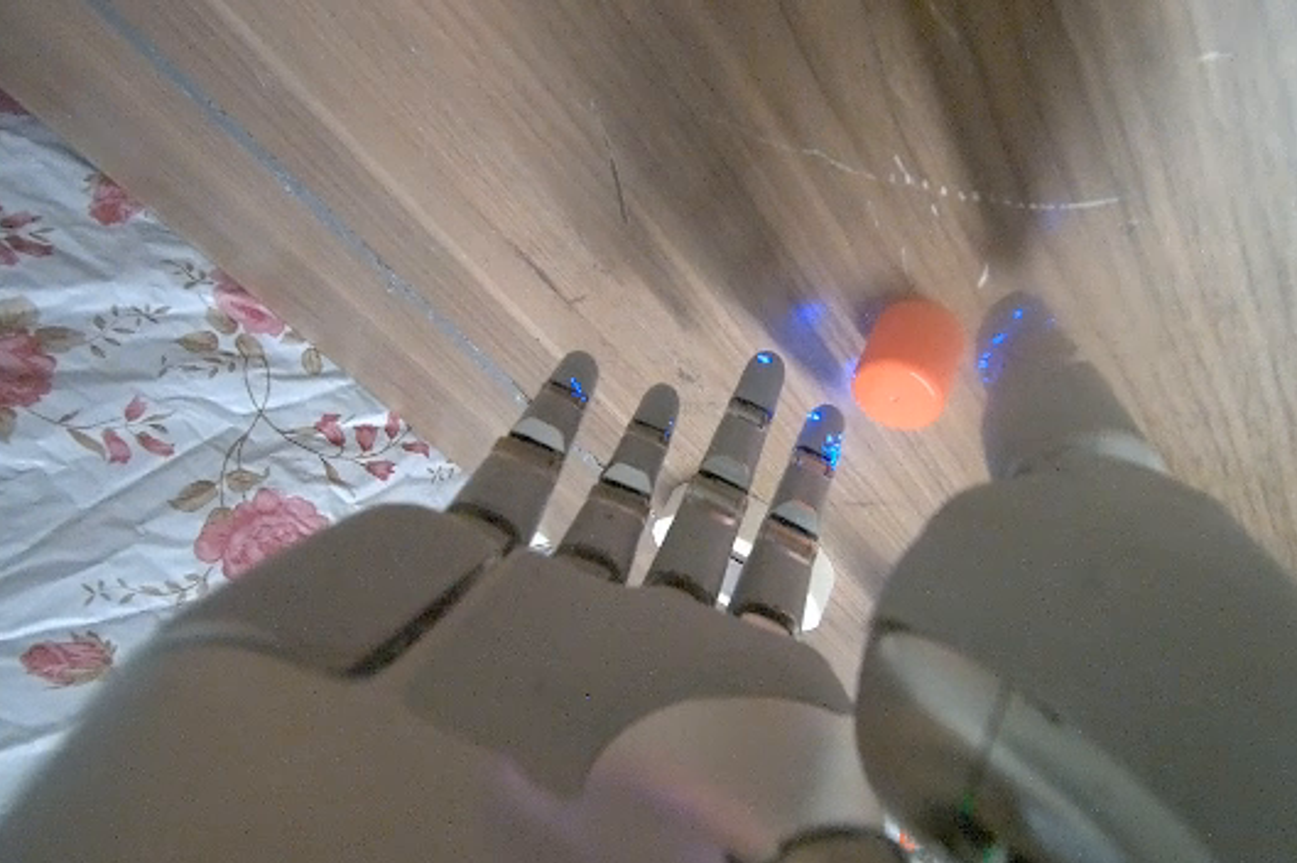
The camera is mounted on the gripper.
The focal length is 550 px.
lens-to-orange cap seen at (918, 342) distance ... 5.9 in
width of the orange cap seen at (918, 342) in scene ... 0.9 in
